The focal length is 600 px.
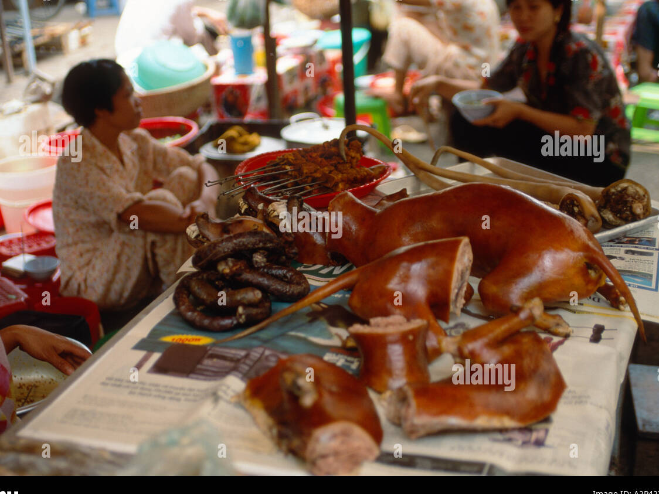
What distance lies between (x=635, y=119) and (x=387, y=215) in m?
5.12

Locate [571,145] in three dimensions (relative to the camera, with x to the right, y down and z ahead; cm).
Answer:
(121, -51, 307)

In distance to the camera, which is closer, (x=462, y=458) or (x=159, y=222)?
(x=462, y=458)

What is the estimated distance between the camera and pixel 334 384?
39.9 inches

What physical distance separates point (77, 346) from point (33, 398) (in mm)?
217

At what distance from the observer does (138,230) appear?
3.01 m

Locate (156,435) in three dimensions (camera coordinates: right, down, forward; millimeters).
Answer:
(-267, 290, 921)

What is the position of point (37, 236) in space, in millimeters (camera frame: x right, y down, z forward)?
(-1774, -64, 3615)

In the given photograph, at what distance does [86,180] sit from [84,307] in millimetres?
600

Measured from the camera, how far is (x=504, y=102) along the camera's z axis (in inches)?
112

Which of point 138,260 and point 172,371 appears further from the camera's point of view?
point 138,260

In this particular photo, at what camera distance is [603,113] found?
2.97m

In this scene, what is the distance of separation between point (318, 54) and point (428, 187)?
446 centimetres

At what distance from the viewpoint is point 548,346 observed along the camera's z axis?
4.15 feet

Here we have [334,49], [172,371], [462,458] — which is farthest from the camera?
[334,49]

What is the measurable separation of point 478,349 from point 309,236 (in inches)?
25.3

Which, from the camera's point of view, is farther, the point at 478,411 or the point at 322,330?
the point at 322,330

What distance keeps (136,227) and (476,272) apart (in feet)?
6.44

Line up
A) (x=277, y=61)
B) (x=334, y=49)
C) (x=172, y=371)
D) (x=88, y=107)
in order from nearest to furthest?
(x=172, y=371) → (x=88, y=107) → (x=277, y=61) → (x=334, y=49)

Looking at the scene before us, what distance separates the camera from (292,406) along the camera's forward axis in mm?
965

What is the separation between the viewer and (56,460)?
0.82m

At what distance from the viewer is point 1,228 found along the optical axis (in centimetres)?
450

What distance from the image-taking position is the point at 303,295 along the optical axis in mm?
1425
